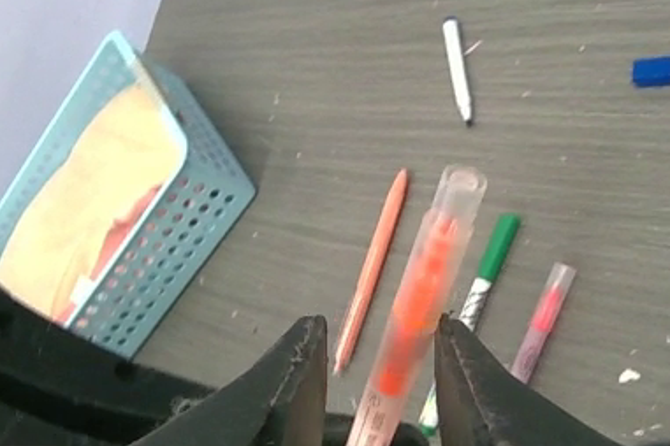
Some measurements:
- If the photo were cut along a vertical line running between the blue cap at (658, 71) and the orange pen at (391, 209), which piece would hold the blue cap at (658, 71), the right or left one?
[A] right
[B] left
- A
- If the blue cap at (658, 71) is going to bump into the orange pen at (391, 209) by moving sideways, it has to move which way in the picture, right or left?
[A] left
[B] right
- A
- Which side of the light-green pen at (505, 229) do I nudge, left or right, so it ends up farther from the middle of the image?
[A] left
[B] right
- A
